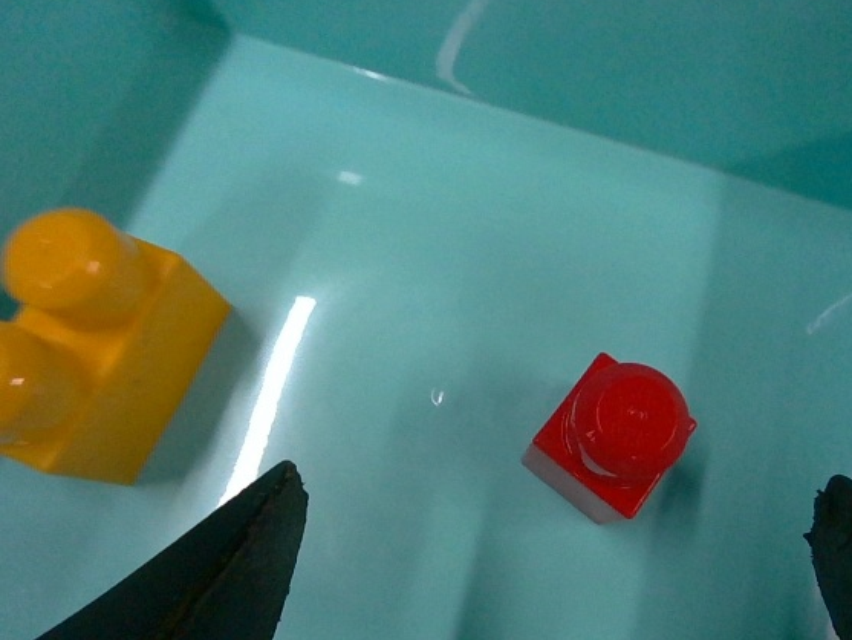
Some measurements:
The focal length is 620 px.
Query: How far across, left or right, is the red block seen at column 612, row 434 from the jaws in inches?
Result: right by 0.6 inches
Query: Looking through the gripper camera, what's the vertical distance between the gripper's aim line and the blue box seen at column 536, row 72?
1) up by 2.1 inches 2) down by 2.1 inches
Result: 1)
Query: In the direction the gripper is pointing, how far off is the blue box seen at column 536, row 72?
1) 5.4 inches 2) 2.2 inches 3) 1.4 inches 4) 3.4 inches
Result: 1)
